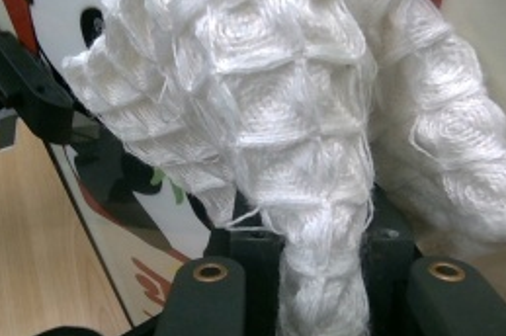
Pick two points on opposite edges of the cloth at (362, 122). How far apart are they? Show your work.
Real size ~ 7.0 cm
Edges: (209, 214), (475, 55)
Size in pixels = sqrt((475 - 209)**2 + (214 - 55)**2) = 310 px
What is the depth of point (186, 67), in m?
0.077
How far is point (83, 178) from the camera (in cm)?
18.9
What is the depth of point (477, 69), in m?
0.078
